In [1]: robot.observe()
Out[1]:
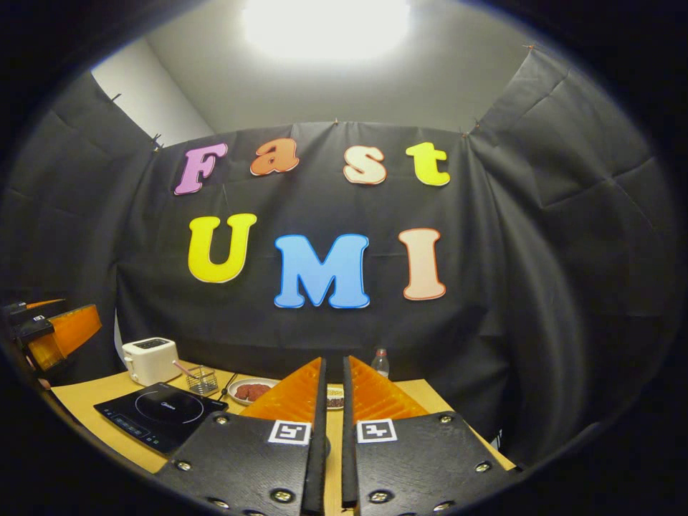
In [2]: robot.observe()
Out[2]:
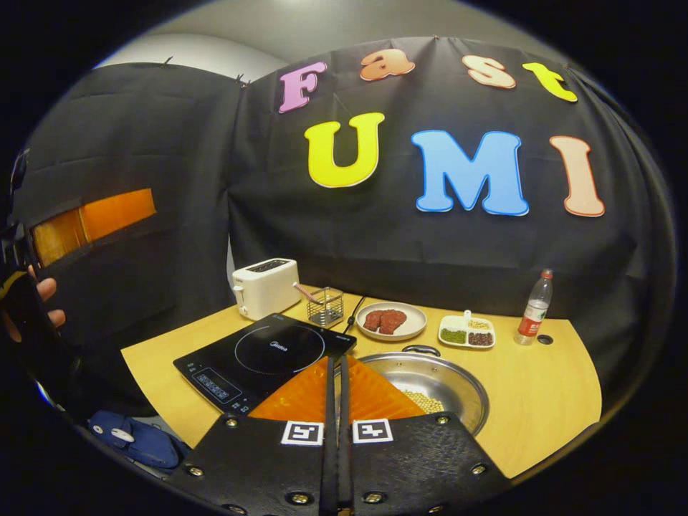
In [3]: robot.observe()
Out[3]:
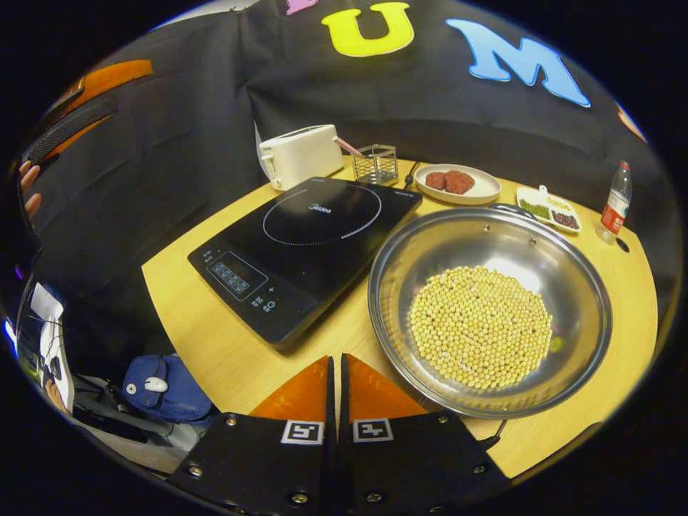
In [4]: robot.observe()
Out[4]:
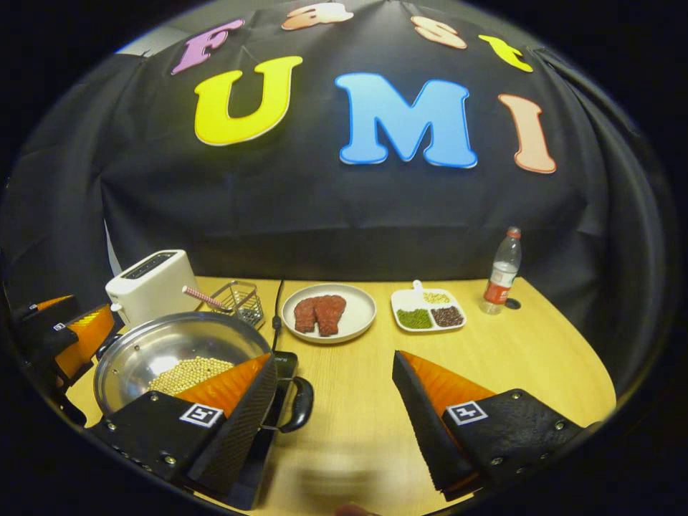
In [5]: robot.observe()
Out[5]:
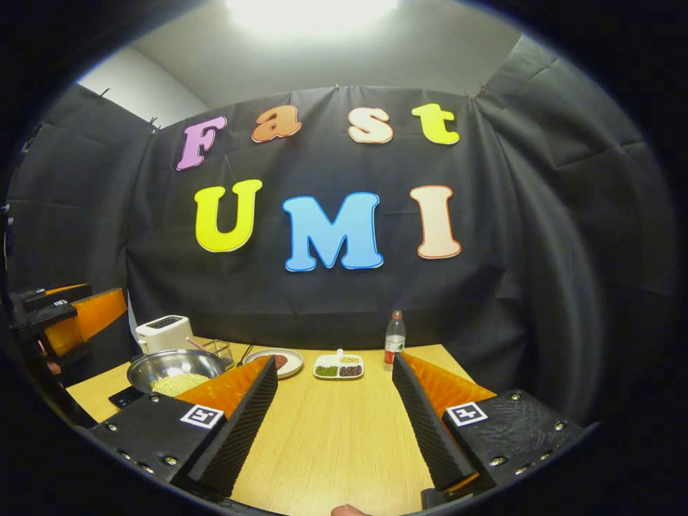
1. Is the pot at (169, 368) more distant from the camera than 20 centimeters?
yes
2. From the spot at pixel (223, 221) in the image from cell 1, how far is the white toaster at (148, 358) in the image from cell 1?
71.1 centimeters
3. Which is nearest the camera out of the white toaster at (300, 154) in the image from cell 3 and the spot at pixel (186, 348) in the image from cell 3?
the spot at pixel (186, 348) in the image from cell 3
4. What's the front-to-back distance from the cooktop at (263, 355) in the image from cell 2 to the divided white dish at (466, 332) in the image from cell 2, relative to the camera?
13.2 centimeters
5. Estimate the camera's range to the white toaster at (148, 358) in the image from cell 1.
48.6 centimeters
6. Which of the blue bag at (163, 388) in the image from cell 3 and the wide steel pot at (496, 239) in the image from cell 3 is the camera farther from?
the blue bag
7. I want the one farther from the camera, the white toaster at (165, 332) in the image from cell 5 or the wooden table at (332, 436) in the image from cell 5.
the white toaster
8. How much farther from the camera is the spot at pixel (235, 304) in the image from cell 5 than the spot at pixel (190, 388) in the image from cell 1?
32.5 centimeters
